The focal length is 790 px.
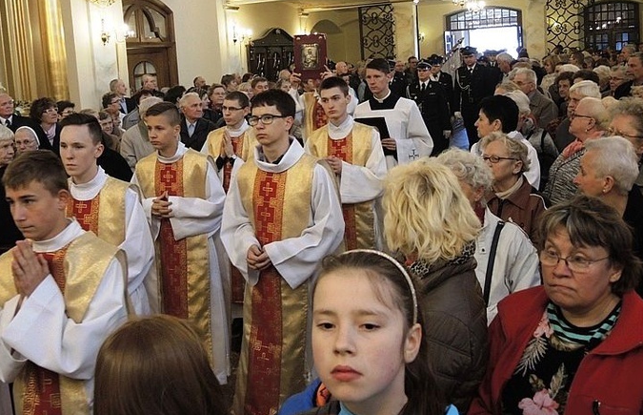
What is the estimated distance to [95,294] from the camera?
10.6 ft

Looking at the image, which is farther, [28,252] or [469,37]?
[469,37]

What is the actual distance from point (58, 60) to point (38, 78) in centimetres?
46

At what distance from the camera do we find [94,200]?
459cm

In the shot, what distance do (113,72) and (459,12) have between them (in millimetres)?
16731

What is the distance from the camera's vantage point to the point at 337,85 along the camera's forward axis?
6.36m

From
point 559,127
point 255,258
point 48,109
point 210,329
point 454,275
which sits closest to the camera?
point 454,275

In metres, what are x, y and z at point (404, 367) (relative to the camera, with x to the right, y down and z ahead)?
(0.18, 0.35, 1.75)

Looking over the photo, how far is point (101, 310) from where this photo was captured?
3.20 meters

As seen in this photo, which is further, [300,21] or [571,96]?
[300,21]

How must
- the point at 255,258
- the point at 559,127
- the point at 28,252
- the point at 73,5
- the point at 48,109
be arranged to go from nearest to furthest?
the point at 28,252 → the point at 255,258 → the point at 559,127 → the point at 48,109 → the point at 73,5

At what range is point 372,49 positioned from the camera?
2724 centimetres

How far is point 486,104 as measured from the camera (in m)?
5.72

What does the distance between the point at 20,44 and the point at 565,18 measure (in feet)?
60.1

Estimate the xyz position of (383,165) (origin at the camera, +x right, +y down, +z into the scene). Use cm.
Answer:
(50, -34, 639)

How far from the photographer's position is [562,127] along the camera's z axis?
694 centimetres

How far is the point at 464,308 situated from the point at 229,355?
11.6ft

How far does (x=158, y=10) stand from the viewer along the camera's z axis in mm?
17351

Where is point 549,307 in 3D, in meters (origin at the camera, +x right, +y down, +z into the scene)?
(0.77, 0.34, 2.68)

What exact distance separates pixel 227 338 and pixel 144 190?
1.21 meters

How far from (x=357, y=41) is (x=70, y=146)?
24.2 metres

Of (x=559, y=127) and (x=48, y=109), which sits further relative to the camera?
(x=48, y=109)

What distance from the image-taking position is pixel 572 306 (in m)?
2.56
